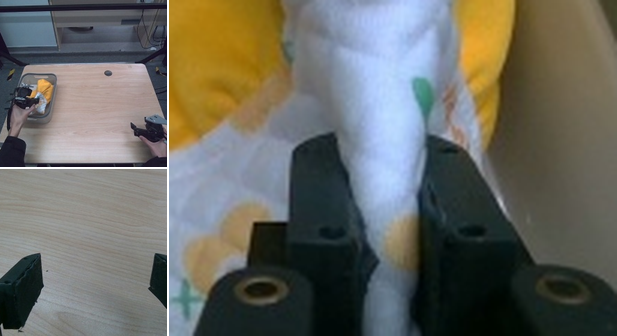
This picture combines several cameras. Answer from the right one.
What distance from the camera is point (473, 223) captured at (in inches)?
3.17

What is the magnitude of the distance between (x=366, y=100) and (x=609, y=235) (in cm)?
8.8

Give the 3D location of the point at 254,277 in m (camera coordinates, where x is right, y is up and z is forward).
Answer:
(-0.016, -0.012, 0.072)

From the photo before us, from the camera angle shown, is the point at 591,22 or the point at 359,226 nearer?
the point at 359,226

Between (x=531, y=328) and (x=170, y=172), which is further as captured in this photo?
(x=170, y=172)

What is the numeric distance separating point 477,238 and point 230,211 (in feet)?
0.189

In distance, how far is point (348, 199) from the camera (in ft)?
0.277

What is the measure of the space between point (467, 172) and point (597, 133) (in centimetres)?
6.9

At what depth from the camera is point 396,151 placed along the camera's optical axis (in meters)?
0.087

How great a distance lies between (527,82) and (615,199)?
0.127 ft

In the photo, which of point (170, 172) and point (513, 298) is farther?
point (170, 172)

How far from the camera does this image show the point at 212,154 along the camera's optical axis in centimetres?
13.4

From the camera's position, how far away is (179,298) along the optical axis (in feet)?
0.415

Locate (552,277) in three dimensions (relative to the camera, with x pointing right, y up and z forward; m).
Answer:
(0.018, -0.012, 0.077)

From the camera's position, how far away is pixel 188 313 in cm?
12.5

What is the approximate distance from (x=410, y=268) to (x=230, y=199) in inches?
1.89

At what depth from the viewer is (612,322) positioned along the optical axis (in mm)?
70

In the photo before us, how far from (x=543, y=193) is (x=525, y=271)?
0.101m

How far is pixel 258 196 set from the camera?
114 millimetres

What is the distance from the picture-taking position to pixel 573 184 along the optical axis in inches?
6.41

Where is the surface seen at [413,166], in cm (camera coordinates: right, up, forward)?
(0.3, 0.0, 8.9)
